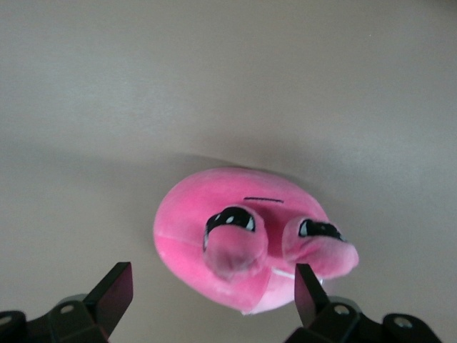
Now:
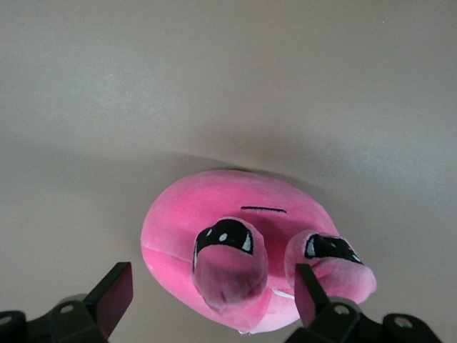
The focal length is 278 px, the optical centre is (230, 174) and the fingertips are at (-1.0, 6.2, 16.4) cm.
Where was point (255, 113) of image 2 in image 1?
[256, 117]
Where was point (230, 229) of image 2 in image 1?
[235, 213]
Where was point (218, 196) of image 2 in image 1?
[224, 188]
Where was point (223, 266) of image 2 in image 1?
[230, 241]
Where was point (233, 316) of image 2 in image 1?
[237, 296]
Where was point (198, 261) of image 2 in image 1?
[208, 240]
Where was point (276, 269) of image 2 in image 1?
[275, 249]
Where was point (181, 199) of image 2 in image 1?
[190, 191]
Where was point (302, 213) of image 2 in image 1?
[297, 203]
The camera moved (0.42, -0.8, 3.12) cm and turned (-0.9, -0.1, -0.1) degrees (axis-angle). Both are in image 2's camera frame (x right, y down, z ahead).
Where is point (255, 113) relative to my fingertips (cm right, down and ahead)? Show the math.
Match in image 1: (256, 117)
Lens distortion: small
With the camera's turn undone = (256, 117) rotated by (0.9, 0.1, 0.1) degrees = (257, 112)
Disparity in x = 257 − 255 = 2 px, too small to triangulate
Depth by eye ≈ 31.1 cm
Right of the camera = (x − centre x) × depth ÷ focal length = (255 − 230) × 31.1 ÷ 278 = 2.8 cm
Down from the camera = (y − centre y) × depth ÷ focal length = (113 − 174) × 31.1 ÷ 278 = -6.8 cm
From the fingertips = (right, down, depth) − fingertips = (2.8, -6.8, 31.1) − (-1.0, 6.2, 16.4) = (3.8, -13.0, 14.7) cm
Between the fingers? no
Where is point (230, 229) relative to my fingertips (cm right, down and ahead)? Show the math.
Match in image 1: (235, 213)
Lens distortion: small
With the camera's turn undone = (235, 213) rotated by (0.9, 0.1, 0.1) degrees = (235, 209)
Disparity in y = 209 − 229 = -20 px
Pixels from centre = 209 − 174 = 35 px
Depth = (focal length × move down − pixels from centre × move ahead) ÷ disparity = (278 × (-0.8) − 35 × 3.12) ÷ (-20) = (-222.4 − 109.2) ÷ (-20) = -331.6 ÷ (-20) = 16.6 cm
Right of the camera = (x − centre x) × depth ÷ focal length = (230 − 230) × 16.6 ÷ 278 = 0.0 cm
Down from the camera = (y − centre y) × depth ÷ focal length = (229 − 174) × 16.6 ÷ 278 = 3.3 cm
From the fingertips = (right, down, depth) − fingertips = (0.0, 3.3, 16.6) − (-1.0, 6.2, 16.4) = (1.0, -2.9, 0.2) cm
Between the fingers? no
